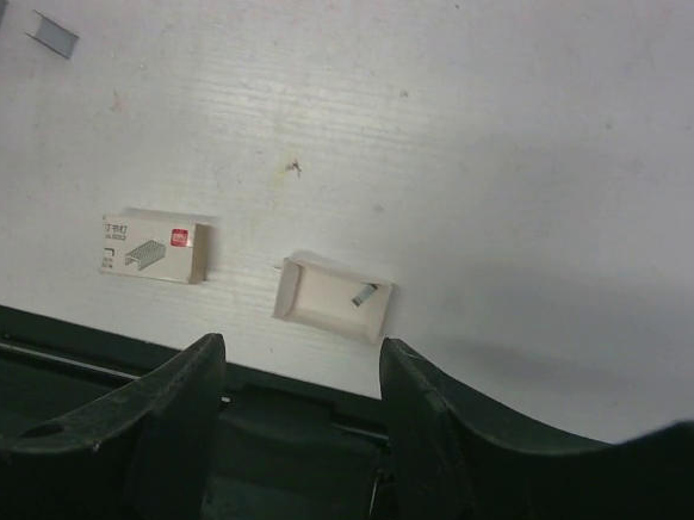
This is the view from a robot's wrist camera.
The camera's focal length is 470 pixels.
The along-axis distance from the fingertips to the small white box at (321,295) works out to 64mm.
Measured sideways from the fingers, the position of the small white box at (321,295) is 9mm to the right.
